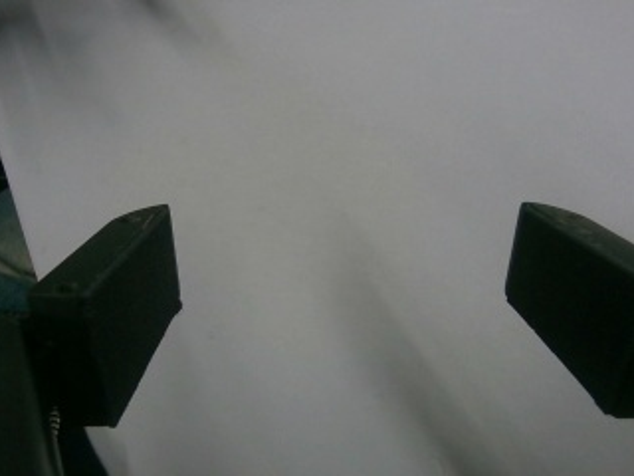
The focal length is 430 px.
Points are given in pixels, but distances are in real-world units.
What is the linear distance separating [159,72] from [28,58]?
102 millimetres

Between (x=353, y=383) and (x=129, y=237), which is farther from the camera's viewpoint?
(x=353, y=383)

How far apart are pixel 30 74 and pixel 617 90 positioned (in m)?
0.333

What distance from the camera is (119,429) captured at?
0.157m

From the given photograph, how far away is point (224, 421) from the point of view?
0.154 meters

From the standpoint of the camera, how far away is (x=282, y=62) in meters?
0.242

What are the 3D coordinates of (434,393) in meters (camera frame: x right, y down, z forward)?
(0.041, 0.054, 0.148)

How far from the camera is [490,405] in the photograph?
144 millimetres

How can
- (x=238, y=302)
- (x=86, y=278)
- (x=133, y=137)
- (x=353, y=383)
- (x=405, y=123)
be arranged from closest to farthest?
1. (x=86, y=278)
2. (x=353, y=383)
3. (x=238, y=302)
4. (x=405, y=123)
5. (x=133, y=137)

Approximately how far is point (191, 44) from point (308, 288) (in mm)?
180

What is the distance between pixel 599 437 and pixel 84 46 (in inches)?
13.22

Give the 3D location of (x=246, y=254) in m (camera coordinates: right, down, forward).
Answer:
(-0.030, 0.007, 0.185)

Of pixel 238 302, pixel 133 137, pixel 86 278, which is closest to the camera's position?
pixel 86 278

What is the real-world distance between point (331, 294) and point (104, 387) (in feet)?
0.359

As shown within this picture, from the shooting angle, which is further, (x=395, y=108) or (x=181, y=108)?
(x=181, y=108)

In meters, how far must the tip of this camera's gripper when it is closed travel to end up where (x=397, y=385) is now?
0.063

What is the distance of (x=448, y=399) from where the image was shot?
0.482ft

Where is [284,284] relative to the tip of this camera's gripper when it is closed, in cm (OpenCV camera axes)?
(-2.1, 1.3, 6.4)

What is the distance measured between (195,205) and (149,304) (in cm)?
12.2

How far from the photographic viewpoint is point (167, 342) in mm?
171

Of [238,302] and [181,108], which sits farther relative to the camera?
[181,108]

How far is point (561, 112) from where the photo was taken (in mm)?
199

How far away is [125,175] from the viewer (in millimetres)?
218

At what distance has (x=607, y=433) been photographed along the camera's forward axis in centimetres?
13.6

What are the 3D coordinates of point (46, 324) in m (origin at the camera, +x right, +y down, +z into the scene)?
(-0.042, 0.013, 0.066)

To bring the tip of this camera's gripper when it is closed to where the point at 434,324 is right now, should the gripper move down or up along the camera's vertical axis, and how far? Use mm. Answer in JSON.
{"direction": "down", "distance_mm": 25}

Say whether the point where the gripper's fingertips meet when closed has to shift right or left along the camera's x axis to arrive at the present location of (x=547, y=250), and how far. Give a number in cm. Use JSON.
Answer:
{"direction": "right", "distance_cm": 4.0}
